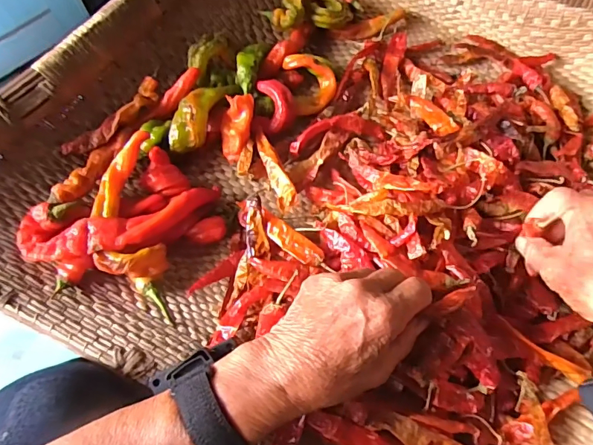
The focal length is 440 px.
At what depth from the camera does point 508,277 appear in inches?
14.57

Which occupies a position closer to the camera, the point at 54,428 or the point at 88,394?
the point at 54,428

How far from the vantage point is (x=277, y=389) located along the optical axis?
0.261 m

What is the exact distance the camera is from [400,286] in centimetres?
29.1

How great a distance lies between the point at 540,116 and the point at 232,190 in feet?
1.104

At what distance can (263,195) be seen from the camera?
0.460m

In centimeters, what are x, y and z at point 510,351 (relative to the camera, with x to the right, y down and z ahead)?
(16.1, 9.7, 33.1)

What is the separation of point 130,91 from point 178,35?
85 mm

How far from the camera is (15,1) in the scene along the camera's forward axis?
0.918 m

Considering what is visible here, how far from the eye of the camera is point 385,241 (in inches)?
14.22

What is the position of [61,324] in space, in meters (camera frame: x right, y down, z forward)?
(-0.199, 0.086, 0.372)

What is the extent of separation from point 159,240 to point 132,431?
0.593ft

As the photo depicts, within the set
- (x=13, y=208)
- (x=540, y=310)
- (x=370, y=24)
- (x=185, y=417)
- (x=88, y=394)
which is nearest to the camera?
(x=185, y=417)

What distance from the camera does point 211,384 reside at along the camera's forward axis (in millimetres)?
265

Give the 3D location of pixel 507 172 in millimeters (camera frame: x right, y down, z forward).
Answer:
(191, -46, 399)

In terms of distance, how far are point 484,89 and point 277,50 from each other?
0.235 metres

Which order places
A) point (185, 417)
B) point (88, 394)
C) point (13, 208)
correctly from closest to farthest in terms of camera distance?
point (185, 417)
point (88, 394)
point (13, 208)

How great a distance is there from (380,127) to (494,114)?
0.113m

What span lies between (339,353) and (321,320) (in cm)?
2.3

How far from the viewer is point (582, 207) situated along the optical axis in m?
0.301

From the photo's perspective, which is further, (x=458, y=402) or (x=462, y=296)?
(x=458, y=402)

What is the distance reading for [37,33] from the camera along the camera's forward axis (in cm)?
99.3

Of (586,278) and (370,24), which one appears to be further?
(370,24)
